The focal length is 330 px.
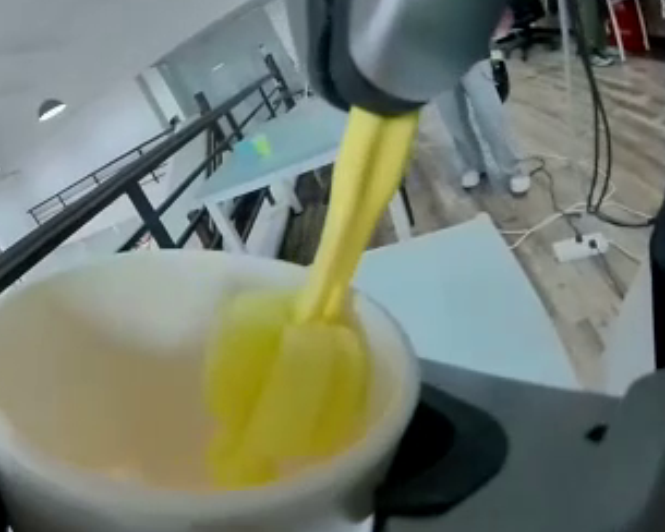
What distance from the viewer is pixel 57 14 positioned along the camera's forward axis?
2572mm

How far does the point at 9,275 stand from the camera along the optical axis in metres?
0.514

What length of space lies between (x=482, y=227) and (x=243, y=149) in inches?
54.62

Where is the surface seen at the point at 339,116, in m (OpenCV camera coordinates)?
(0.063, -0.663, 1.443)

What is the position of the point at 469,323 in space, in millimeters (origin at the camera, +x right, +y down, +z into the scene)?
(163, 69, 418)

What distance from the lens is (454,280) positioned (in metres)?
0.470

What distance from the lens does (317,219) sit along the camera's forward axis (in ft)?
7.757

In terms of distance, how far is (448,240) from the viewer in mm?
526

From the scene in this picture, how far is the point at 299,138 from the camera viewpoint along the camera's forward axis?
1.400 metres

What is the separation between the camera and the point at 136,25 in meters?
3.460

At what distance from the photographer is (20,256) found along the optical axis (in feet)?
1.790

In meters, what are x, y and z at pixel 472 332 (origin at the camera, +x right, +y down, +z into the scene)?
(0.163, 0.078, 0.410)

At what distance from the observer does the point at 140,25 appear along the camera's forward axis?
3.478m
